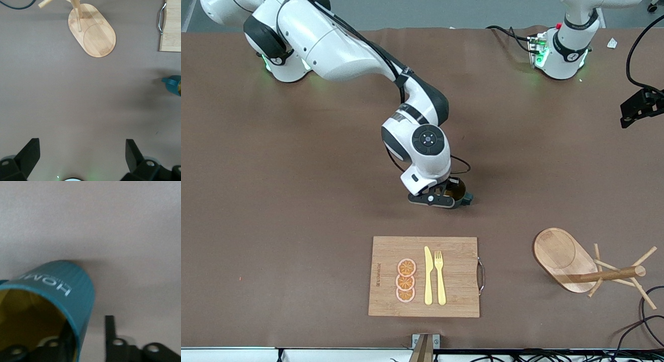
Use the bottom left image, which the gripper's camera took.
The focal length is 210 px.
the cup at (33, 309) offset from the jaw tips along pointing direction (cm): 5.1
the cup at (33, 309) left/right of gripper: left
